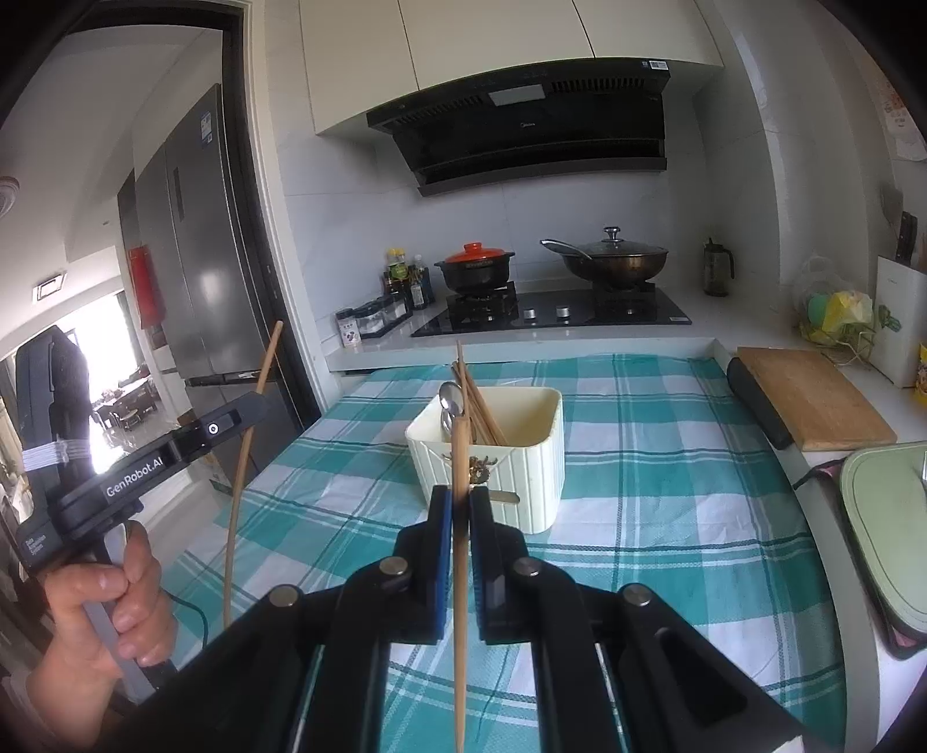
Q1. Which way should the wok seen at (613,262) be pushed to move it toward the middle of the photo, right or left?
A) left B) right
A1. A

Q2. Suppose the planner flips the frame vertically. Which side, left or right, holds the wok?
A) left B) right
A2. B

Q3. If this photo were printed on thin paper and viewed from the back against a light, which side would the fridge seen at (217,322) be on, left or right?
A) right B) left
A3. A

